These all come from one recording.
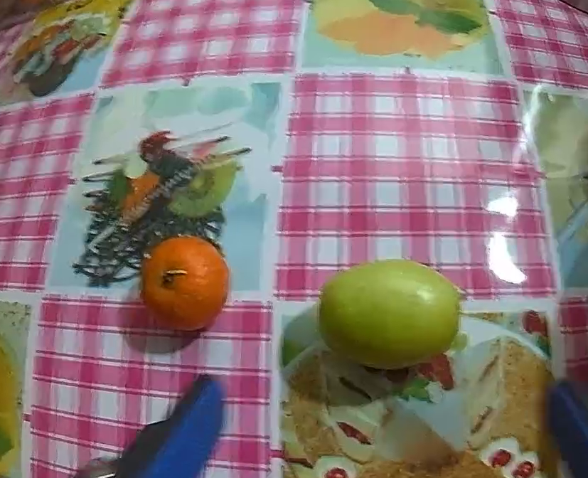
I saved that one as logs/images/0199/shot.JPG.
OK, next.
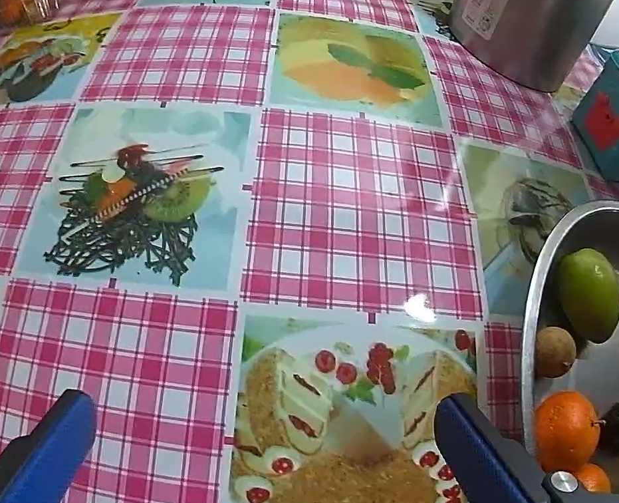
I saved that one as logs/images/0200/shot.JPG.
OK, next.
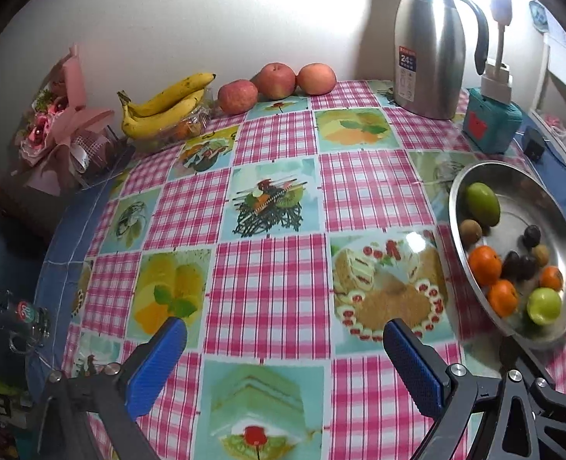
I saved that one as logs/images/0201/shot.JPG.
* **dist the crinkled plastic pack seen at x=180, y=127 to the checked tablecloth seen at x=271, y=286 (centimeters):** 35.6
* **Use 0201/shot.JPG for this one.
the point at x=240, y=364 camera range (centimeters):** 19.0
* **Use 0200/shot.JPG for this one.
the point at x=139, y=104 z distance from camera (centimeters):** 23.0
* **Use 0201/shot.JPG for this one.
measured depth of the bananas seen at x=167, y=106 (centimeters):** 39.6
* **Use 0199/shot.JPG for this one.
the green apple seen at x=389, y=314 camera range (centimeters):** 13.8
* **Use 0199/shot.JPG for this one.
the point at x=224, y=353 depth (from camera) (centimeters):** 17.6
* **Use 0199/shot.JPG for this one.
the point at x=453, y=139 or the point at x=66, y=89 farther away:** point at x=66, y=89
